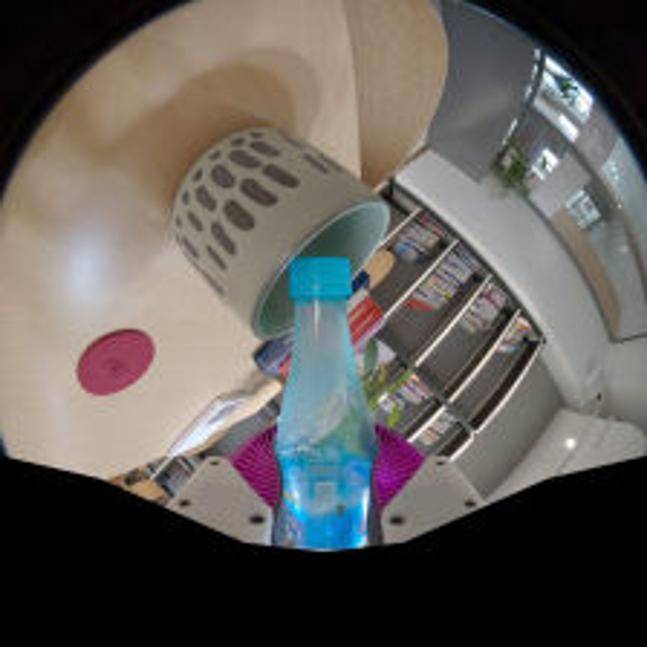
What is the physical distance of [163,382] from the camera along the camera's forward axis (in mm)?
261

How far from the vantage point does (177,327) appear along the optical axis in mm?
215

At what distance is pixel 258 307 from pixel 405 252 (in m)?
2.169

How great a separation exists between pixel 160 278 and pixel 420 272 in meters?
2.220

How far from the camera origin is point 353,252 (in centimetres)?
16.1

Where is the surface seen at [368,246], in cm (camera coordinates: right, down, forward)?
(2.8, -4.8, 15.3)

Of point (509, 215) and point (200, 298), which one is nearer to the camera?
point (200, 298)

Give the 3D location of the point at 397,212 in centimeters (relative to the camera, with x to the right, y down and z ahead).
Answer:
(70.6, -107.2, 222.2)

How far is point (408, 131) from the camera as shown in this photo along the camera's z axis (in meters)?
0.269

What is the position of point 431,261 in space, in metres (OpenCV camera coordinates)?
(0.968, -0.553, 2.092)

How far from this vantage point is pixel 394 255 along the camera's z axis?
2.164 meters

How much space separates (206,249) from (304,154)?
0.201 ft

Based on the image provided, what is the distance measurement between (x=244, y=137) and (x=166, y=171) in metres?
0.046

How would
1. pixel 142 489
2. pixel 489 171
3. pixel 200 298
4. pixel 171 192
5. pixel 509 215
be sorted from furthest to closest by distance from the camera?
1. pixel 509 215
2. pixel 489 171
3. pixel 142 489
4. pixel 200 298
5. pixel 171 192

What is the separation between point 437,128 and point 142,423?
2.533m

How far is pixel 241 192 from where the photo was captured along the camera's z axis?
88 millimetres

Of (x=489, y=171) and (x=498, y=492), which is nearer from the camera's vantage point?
(x=489, y=171)

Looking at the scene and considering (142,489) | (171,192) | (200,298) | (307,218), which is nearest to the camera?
(307,218)

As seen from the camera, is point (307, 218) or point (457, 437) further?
point (457, 437)

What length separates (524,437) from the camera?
5.750 ft

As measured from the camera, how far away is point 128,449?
29.2 centimetres

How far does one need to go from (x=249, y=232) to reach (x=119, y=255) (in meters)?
0.099

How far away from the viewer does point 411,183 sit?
183.9 cm
